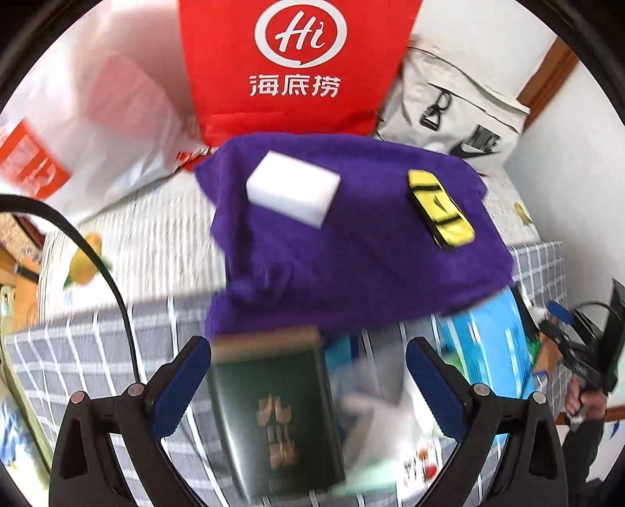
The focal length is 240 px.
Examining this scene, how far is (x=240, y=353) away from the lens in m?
0.136

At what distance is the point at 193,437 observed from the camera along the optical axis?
149mm

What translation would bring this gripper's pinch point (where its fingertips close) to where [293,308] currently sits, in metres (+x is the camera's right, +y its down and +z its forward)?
(-0.012, -0.005, 0.062)

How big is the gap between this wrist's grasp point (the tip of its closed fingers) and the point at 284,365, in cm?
2.8

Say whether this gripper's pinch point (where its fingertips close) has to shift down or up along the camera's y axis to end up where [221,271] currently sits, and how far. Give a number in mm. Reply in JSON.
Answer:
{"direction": "up", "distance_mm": 34}

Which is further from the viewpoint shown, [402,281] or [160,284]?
[402,281]

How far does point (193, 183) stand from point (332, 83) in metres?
0.191

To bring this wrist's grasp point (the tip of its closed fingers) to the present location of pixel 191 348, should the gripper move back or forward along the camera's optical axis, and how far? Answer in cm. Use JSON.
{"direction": "back", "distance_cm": 4.3}

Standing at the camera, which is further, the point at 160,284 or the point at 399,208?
the point at 399,208

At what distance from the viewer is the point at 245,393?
0.128 meters

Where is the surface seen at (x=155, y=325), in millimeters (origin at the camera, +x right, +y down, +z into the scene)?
(-131, 46, 172)

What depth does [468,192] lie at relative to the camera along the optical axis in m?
0.274

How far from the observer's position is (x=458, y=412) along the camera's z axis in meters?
0.058

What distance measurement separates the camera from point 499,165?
12.95 inches

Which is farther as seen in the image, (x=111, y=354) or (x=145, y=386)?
(x=111, y=354)

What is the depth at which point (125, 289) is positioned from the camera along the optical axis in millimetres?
189

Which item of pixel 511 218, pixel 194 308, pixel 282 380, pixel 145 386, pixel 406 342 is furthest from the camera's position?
pixel 511 218

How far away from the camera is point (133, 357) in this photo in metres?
0.161

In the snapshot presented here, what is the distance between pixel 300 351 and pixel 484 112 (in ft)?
1.343

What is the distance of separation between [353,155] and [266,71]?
14.4 cm

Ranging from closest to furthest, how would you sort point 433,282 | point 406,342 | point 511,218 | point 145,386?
point 145,386
point 406,342
point 433,282
point 511,218

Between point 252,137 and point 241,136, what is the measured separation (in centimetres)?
1.3

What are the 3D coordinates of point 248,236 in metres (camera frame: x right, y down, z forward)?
(-0.055, -0.032, 0.214)

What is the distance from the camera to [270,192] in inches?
8.35

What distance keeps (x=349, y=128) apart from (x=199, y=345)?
29.2 centimetres

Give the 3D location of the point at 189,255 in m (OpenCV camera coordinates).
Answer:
(-0.116, -0.015, 0.215)

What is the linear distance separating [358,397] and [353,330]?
5.9cm
